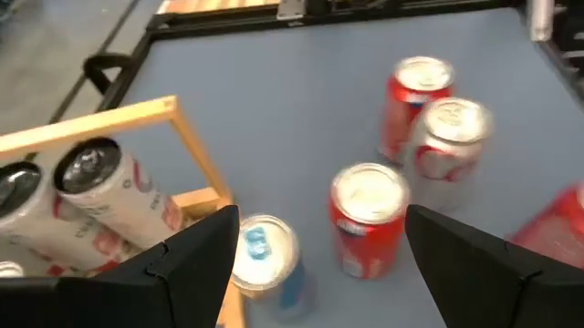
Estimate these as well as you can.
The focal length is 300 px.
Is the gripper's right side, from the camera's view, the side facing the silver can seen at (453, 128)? Yes
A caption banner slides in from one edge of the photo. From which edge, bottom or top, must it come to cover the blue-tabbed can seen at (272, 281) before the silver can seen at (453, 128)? Bottom
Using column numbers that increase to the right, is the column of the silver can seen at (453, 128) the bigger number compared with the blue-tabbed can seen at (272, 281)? Yes
